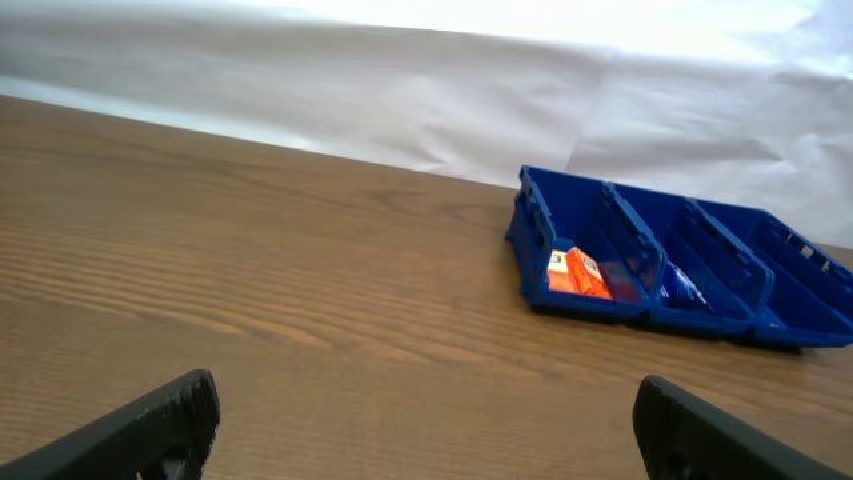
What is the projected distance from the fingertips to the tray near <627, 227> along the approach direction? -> 318 millimetres in the pointing direction.
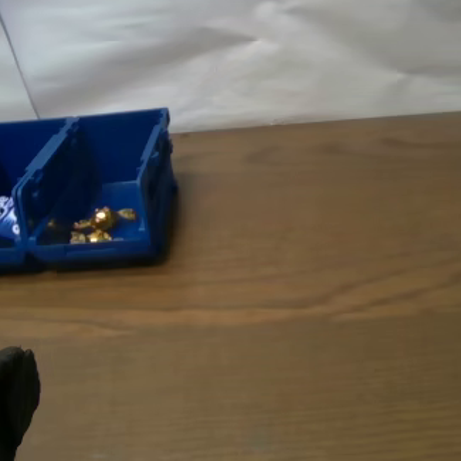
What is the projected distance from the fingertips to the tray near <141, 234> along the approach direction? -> 241 millimetres in the pointing direction.
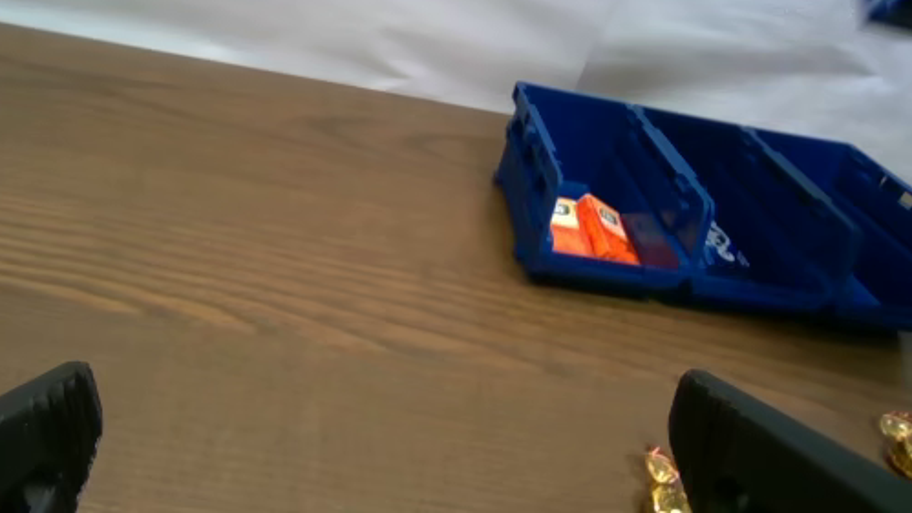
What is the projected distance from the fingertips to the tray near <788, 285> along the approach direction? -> 280 millimetres in the pointing direction.
